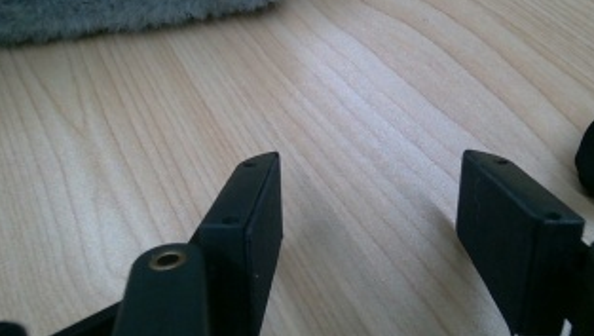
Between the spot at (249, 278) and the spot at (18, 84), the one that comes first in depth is the spot at (249, 278).
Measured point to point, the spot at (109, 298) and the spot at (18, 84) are 8.8 centimetres apart.
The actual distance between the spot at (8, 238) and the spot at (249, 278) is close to 9.1 centimetres.
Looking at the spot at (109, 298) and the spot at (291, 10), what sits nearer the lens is the spot at (109, 298).
